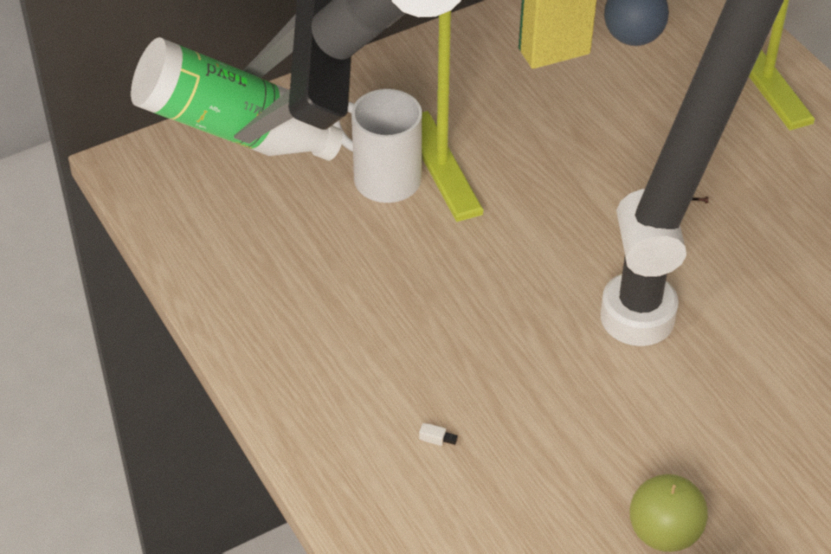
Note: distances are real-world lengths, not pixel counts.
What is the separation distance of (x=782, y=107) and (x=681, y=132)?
431 millimetres

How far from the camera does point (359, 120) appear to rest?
1.755 m

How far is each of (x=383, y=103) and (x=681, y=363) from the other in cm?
41.4

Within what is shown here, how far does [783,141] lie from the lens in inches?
72.25

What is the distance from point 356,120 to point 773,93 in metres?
0.483

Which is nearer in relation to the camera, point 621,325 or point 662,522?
point 662,522

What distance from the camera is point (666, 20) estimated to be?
172.6cm

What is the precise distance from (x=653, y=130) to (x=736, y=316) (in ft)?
0.891

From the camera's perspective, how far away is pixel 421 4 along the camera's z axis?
1224 mm

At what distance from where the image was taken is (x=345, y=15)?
1274mm

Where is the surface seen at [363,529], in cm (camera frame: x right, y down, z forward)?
(-4.6, 22.5, 150.7)

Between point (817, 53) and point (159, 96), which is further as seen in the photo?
point (817, 53)

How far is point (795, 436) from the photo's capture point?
1575 millimetres

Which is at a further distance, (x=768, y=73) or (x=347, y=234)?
(x=768, y=73)

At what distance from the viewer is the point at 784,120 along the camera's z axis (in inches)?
72.75

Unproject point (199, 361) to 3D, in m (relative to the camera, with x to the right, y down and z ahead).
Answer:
(-0.209, 0.082, 1.632)

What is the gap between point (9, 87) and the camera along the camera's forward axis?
2954mm

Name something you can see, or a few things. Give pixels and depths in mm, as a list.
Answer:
- bottle [221,100]: 1379 mm
